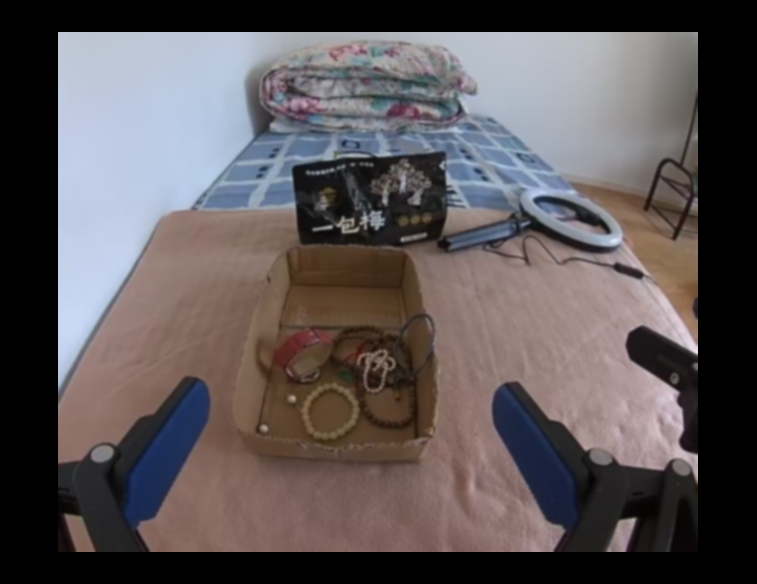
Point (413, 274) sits 406 mm from the camera.
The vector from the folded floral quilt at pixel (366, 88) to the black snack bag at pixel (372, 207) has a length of 751 mm.
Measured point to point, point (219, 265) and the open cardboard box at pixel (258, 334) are 211 mm apart.
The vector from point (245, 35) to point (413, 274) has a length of 1046 mm.
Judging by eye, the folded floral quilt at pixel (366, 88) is 1003 mm from the camera.
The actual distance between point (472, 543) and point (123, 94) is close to 760 mm.
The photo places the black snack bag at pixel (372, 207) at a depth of 500 mm.
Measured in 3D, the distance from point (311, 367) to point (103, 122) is 485 mm.
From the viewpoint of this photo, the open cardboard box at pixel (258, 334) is 340 mm away.
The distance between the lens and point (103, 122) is 347 mm.
